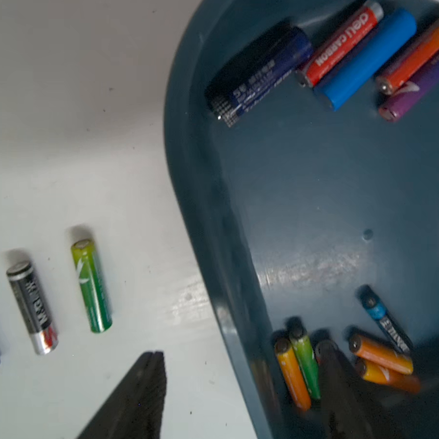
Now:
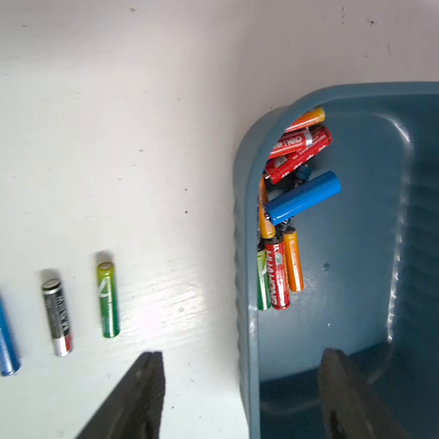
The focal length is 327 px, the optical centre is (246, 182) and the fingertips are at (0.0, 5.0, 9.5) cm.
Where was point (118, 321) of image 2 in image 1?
[107, 312]
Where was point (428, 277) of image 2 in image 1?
out of view
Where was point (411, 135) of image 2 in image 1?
out of view
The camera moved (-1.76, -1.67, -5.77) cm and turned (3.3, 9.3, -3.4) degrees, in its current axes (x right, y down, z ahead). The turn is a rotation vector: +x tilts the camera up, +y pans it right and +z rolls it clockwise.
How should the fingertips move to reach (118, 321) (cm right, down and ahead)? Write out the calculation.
Match in image 1: (107, 312)
Lens distortion: small
With the camera's turn undone = (107, 312) rotated by (-3.3, -9.3, 3.4) degrees = (25, 336)
Parallax in x = 25 - 118 = -93 px
Pixels from centre = 25 - 246 = -221 px
Depth = (focal length × move right - pixels from centre × move ahead) / parallax = (327 × (-1.76) - (-221) × (-5.77)) / (-93) = (-575.52 - 1275.17) / (-93) = -1850.69 / (-93) = 19.9 cm
Right of the camera ≈ -7.9 cm
Down from the camera ≈ 8.0 cm
Offset = (right, down, depth) - fingertips = (-7.9, 8.0, 19.9) - (0.0, 5.0, 9.5) = (-7.9, 3.0, 10.4) cm
Would the fingertips close on that exact spot? no
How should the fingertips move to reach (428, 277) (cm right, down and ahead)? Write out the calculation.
Match in image 1: out of view, so can't triangulate
Depth ≈ 24.1 cm
Right of the camera ≈ 13.5 cm
Down from the camera ≈ 6.6 cm
Offset = (right, down, depth) - fingertips = (13.5, 6.6, 24.1) - (0.0, 5.0, 9.5) = (13.5, 1.6, 14.6) cm
Would the fingertips close on that exact spot? no
